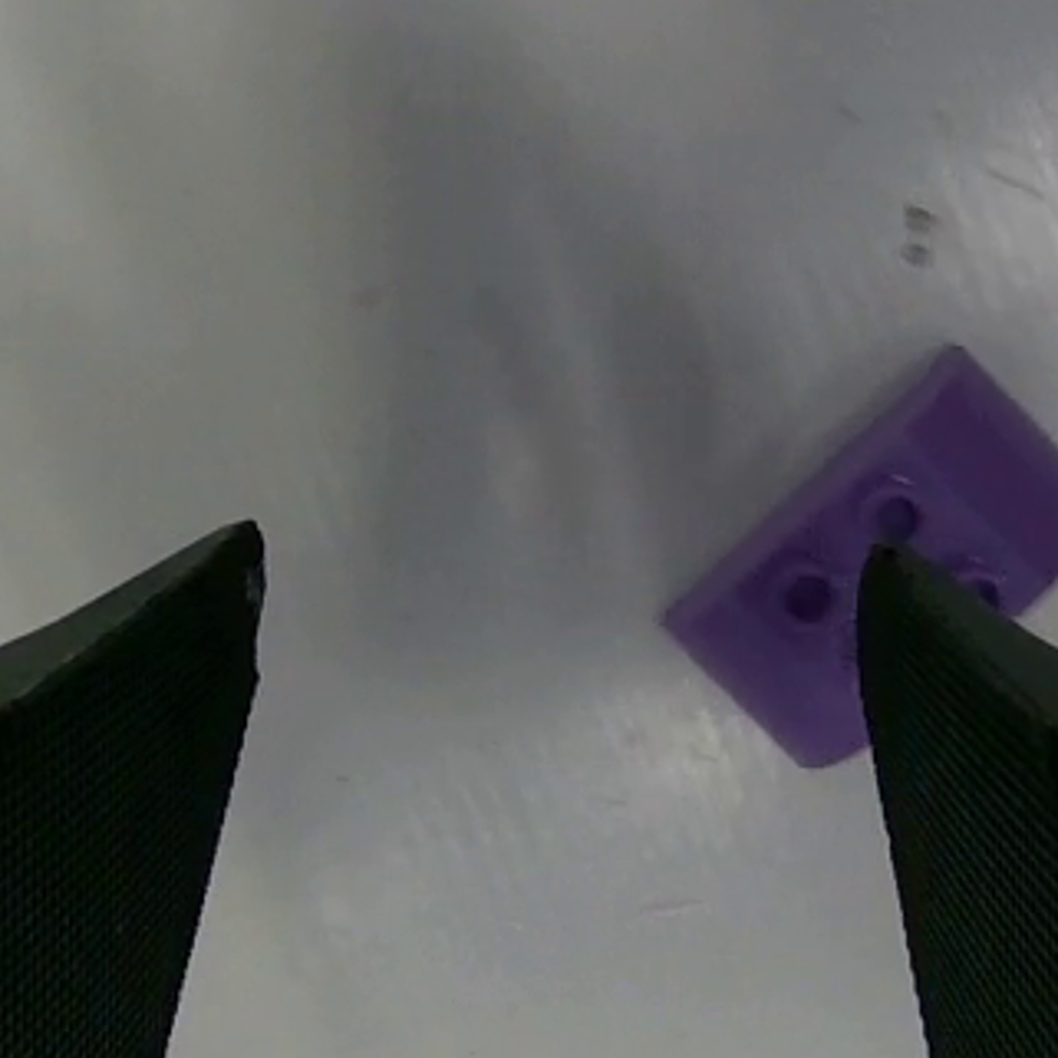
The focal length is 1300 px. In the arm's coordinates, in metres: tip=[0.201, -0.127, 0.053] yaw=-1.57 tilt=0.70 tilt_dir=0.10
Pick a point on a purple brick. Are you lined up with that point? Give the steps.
Purple brick: pixel (954, 479)
Spot straight below the gripper: (602, 460)
Offset right in the image ≈ 0.051 m
Offset up in the image ≈ 0.002 m
Image right, in the arm's axes = (cos(yaw), sin(yaw)) = (cos(-1.57), sin(-1.57)) = (0.001, -1.000)
Image up, in the arm's axes = (-sin(yaw), cos(yaw)) = (1.000, 0.001)
Move = offset right × image right + offset up × image up = 0.051 × (0.001, -1.000) + 0.002 × (1.000, 0.001) = (0.002, -0.051) m
Target = tip + move = (0.201, -0.127) + (0.002, -0.051) = (0.203, -0.178) m
Length of the move = √(0.002² + (-0.051)²) = 0.051 m
Lined up (within 0.02 m)? 0.051 ≥ 0.02, so no
